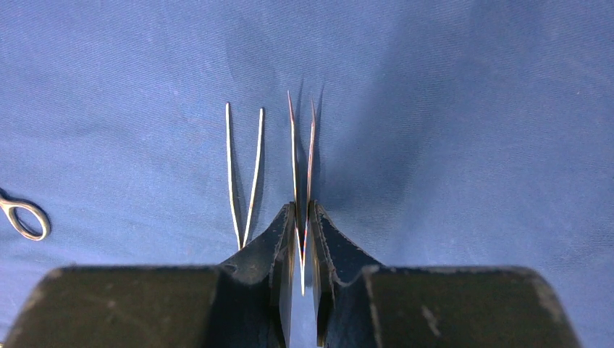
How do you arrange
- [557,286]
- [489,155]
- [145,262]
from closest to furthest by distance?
[489,155], [557,286], [145,262]

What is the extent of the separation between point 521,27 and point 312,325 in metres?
0.18

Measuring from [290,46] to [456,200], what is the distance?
0.313 feet

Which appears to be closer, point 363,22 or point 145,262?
point 363,22

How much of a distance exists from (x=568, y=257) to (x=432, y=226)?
63 millimetres

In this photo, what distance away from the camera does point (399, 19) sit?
10.5 cm

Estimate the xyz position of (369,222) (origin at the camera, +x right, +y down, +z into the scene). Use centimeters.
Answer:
(3.1, 2.3, 15.1)

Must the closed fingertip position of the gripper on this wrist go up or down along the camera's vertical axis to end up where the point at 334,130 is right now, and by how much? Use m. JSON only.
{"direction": "up", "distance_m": 0.035}

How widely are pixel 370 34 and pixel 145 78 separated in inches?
3.65

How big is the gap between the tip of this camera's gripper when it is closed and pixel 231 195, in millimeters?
35

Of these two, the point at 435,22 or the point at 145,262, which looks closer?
the point at 435,22

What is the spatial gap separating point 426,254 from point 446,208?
0.097 feet

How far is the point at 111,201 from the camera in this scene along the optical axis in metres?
0.17

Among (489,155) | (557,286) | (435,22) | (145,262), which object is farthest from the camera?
(145,262)

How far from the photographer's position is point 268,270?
7.2 centimetres

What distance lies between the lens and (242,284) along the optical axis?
0.04m

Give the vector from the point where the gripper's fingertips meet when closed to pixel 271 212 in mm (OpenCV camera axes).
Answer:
(-16, 2, 8)

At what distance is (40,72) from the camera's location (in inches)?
5.42

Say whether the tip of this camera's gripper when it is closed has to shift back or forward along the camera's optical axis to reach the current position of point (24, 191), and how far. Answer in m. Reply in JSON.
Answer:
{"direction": "forward", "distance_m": 0.029}

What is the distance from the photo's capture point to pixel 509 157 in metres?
0.12

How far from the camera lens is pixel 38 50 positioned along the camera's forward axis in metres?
0.13

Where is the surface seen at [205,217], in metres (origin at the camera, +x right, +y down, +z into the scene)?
(-0.053, 0.022, 0.166)

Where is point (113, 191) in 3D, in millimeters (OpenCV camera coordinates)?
(-104, 9, 168)

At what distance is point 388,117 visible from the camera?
123 millimetres

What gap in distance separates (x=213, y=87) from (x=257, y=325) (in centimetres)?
10.0

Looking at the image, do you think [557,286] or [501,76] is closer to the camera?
[501,76]

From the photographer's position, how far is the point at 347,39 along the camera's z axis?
4.38 inches
